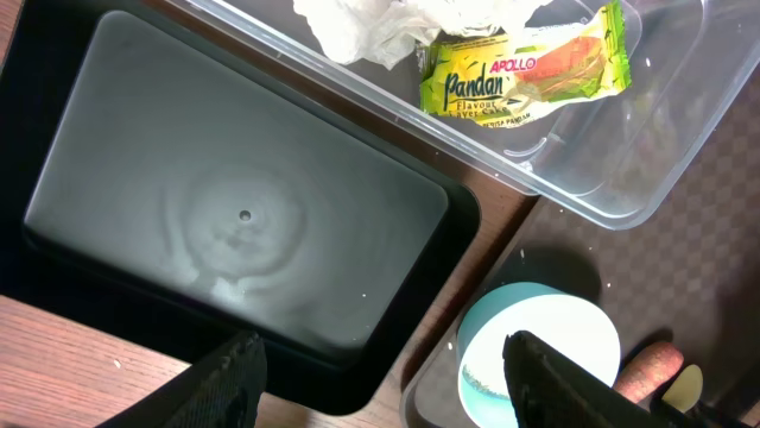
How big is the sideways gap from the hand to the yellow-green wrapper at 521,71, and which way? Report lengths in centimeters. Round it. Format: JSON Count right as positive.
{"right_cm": 9}

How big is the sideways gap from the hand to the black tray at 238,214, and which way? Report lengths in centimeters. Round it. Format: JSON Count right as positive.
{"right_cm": -10}

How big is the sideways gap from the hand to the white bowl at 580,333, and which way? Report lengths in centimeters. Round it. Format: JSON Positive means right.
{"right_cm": 15}

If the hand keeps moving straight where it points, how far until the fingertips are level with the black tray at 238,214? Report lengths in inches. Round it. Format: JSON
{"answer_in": 7}

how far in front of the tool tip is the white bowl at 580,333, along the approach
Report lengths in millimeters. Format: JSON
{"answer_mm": 149}

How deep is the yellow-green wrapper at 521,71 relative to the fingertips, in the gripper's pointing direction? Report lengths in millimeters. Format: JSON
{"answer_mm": 194}

